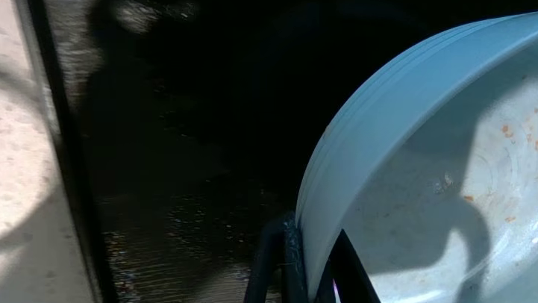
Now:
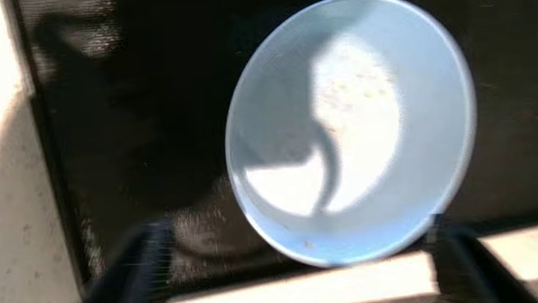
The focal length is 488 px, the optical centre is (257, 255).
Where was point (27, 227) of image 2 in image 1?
[51, 274]
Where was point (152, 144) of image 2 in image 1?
[213, 179]
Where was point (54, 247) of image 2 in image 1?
[84, 298]
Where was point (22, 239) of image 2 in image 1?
[46, 288]
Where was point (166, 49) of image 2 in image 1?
[239, 55]
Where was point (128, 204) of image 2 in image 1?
[178, 252]
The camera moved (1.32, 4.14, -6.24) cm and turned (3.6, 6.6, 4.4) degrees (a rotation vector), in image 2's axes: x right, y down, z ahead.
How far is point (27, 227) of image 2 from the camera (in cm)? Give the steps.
Match in image 1: (51, 274)
Lens distortion: small
Corrected for the turn = (51, 274) rotated by (-3.6, -6.6, -4.4) degrees = (-17, 326)
Disparity in y = 326 − 227 = 99 px
Pixels from centre = 326 − 255 = 71 px
Depth = (focal length × move down − pixels from centre × move ahead) ÷ disparity = (488 × 4.14 − 71 × (-6.24)) ÷ 99 = (2020.32 − (-443.04)) ÷ 99 = 2463.36 ÷ 99 = 24.9 cm
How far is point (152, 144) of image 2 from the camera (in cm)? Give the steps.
Match in image 1: (213, 179)
Lens distortion: small
Corrected for the turn = (213, 179) rotated by (-3.6, -6.6, -4.4) degrees = (151, 215)
Disparity in y = 215 − 144 = 71 px
Pixels from centre = 215 − 255 = -40 px
Depth = (focal length × move down − pixels from centre × move ahead) ÷ disparity = (488 × 4.14 − (-40) × (-6.24)) ÷ 71 = (2020.32 − 249.6) ÷ 71 = 1770.72 ÷ 71 = 24.9 cm
